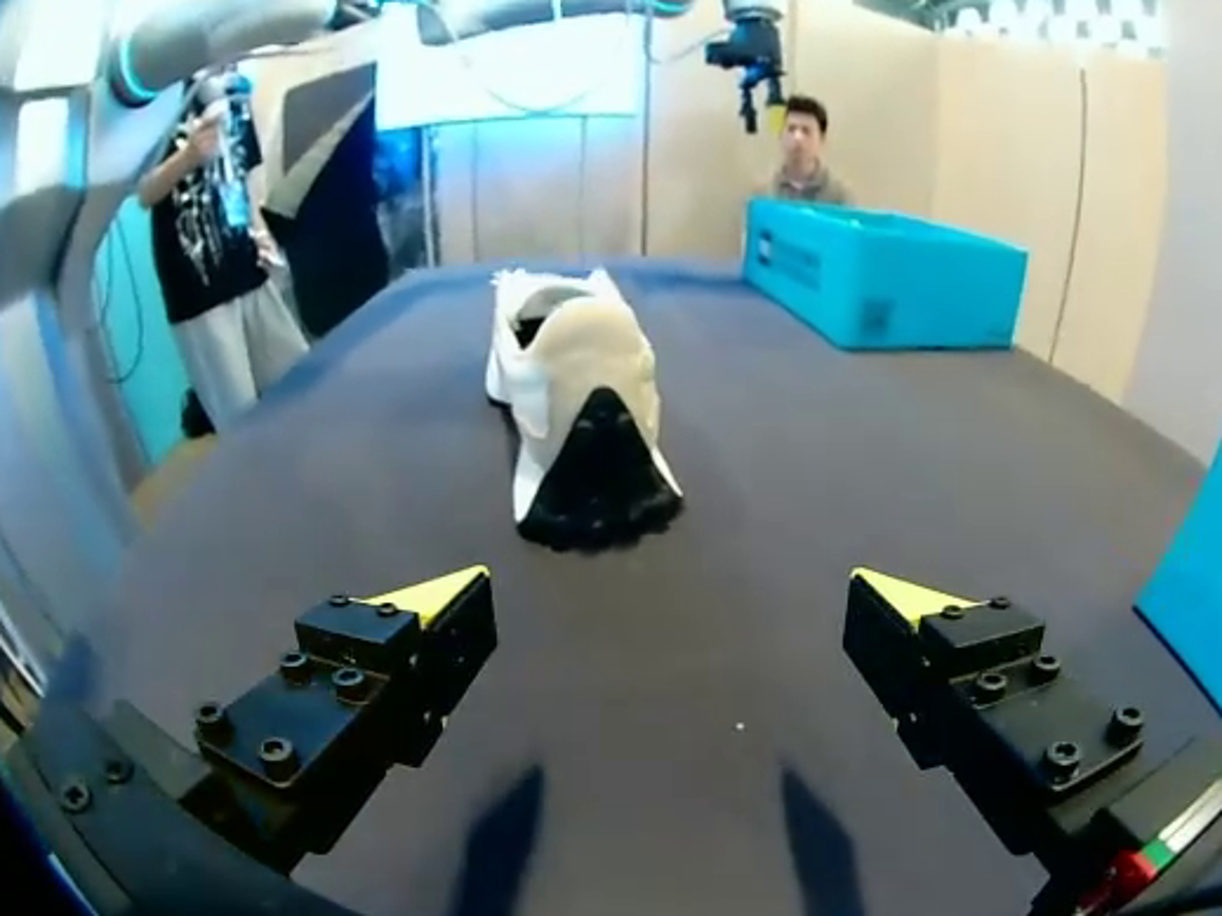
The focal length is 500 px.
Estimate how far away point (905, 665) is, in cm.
7.8
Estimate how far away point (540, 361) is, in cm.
22.3
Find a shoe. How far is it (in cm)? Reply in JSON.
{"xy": [573, 396], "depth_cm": 22.5}
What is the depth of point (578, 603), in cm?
21.3
